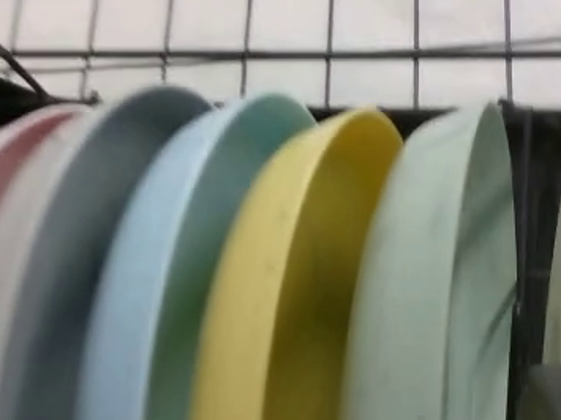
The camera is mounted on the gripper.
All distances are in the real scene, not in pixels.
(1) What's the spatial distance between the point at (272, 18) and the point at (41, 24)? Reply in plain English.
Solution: roughly 4.9 in
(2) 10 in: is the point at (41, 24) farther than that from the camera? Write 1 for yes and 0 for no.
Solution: 1
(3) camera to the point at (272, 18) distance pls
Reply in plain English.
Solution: It's roughly 18.8 in from the lens.
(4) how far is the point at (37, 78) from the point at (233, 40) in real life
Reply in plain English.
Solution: My estimate is 4.0 in.
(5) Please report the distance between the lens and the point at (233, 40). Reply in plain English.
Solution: The depth is 18.8 in.
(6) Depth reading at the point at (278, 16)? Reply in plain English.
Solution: It's 18.8 in away.
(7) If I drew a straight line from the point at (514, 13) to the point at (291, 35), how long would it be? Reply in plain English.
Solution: roughly 4.2 in
